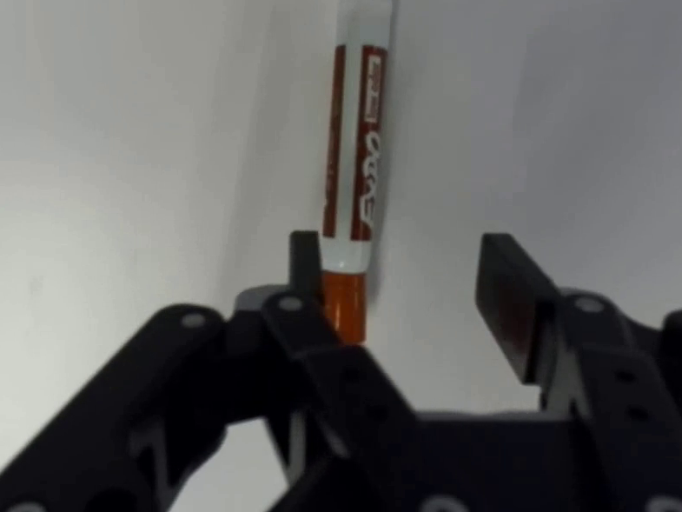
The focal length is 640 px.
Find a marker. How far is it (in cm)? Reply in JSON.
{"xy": [363, 6], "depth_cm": 22.6}
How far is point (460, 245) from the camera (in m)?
0.238
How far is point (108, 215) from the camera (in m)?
0.233
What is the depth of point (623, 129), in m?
0.236
